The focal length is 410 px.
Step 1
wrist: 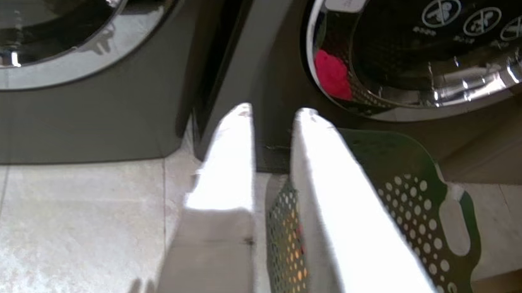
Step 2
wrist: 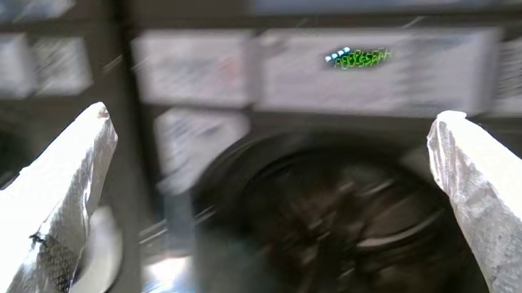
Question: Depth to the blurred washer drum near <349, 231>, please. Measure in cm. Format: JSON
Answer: {"value_cm": 65.1}

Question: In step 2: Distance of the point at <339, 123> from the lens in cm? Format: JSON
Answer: {"value_cm": 55.5}

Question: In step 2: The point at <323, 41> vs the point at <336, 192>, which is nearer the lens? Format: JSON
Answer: {"value": "point at <323, 41>"}

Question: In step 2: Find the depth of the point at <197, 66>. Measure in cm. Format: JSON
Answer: {"value_cm": 55.9}

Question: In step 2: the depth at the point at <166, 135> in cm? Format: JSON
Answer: {"value_cm": 63.1}

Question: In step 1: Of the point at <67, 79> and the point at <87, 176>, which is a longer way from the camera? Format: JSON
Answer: {"value": "point at <87, 176>"}

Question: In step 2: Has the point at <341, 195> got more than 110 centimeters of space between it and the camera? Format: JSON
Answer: {"value": false}

